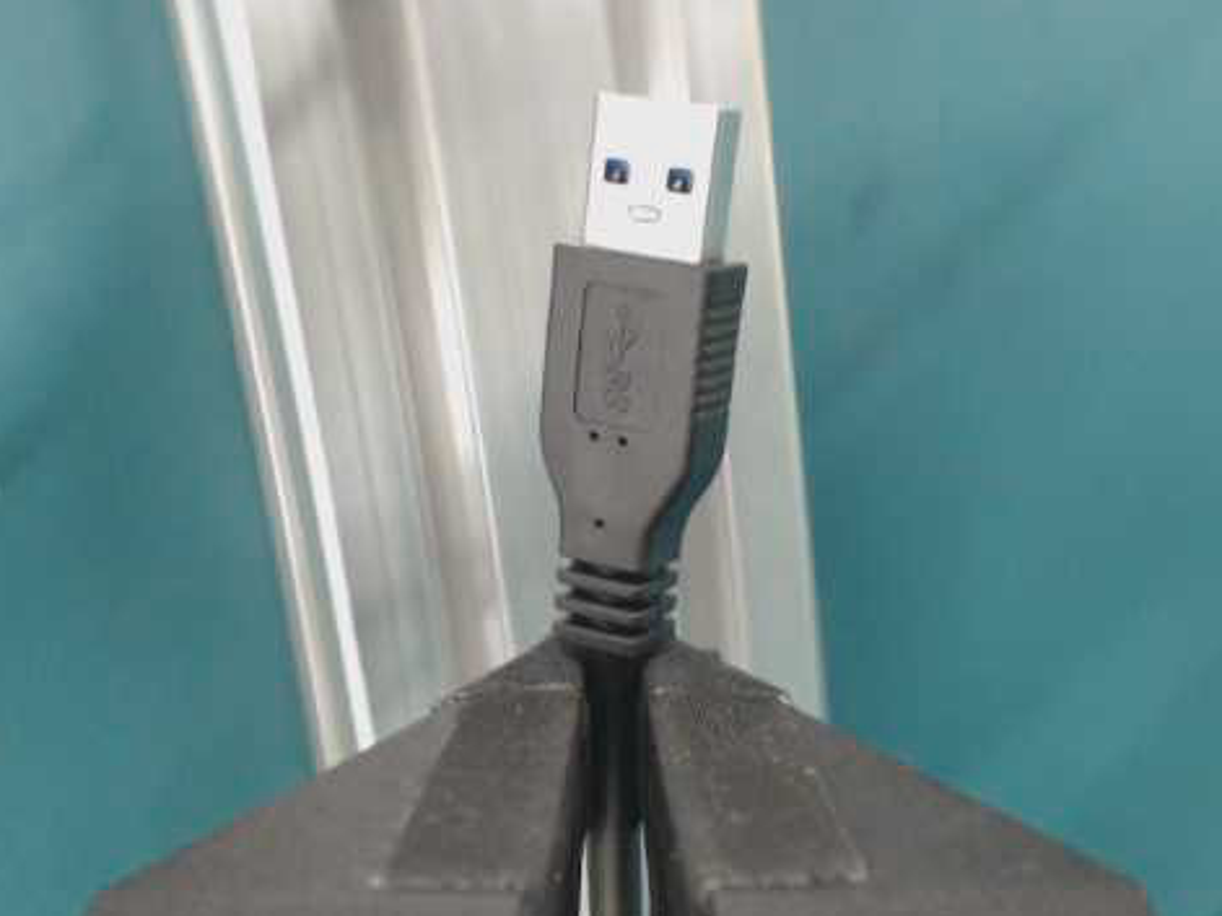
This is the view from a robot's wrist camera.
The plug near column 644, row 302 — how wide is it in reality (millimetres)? 14 mm
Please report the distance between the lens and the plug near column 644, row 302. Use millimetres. 126 mm
